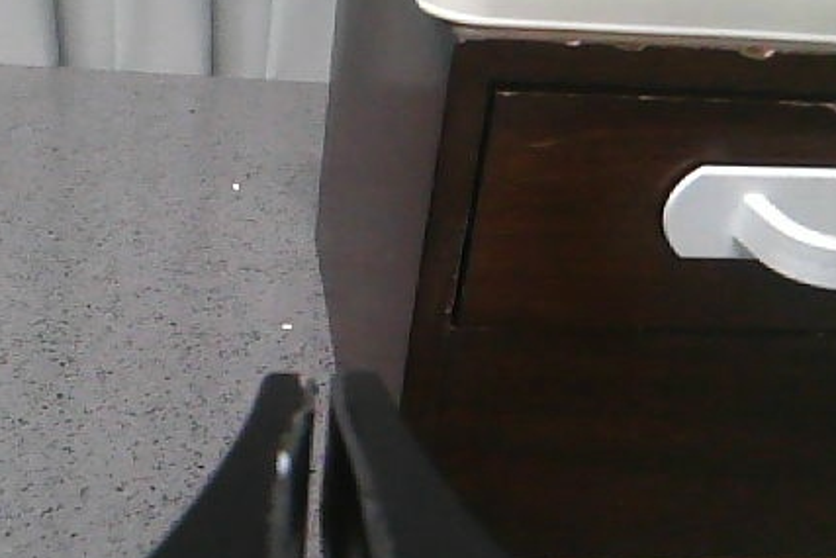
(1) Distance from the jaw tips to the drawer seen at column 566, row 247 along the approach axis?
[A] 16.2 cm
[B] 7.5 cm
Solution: [A]
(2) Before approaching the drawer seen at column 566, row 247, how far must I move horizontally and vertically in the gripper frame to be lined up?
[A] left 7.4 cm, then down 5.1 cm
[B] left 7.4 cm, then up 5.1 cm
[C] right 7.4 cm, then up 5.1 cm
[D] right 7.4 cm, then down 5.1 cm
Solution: [D]
